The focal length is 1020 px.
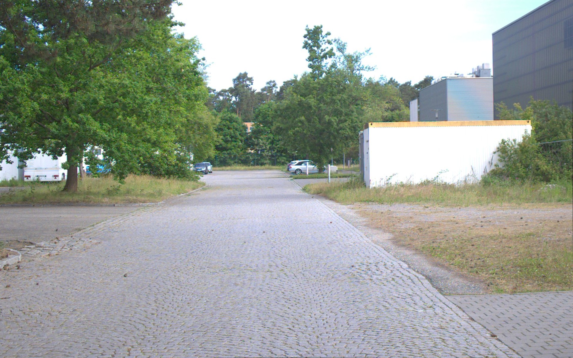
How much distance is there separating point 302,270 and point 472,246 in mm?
4011

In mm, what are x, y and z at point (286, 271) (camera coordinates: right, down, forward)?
(18, 1301, 13871)

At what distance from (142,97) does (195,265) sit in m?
22.4

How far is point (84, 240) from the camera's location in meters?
19.5

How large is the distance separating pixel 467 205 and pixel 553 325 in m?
21.1

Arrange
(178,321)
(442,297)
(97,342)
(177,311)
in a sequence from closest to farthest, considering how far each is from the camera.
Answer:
(97,342), (178,321), (177,311), (442,297)

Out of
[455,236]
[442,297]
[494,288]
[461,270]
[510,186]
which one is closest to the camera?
[442,297]

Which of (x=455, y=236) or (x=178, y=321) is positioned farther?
(x=455, y=236)

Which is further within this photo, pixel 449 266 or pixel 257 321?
pixel 449 266

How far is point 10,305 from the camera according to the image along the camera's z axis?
11204mm

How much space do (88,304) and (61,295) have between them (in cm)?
95

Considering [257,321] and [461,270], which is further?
[461,270]

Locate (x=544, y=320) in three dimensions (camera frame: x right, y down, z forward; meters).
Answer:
(2.43, 1.35, 9.55)

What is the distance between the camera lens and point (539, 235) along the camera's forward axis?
18951 millimetres

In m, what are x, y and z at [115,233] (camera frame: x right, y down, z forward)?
(-3.68, 1.26, 22.33)

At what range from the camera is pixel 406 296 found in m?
11.2

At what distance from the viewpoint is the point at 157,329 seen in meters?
9.20

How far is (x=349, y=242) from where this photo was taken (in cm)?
1853

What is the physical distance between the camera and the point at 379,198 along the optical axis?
34.9 metres

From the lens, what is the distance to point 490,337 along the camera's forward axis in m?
8.79

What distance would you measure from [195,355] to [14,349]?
5.18 ft

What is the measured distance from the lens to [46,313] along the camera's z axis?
10198mm

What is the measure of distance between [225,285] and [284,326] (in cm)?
310
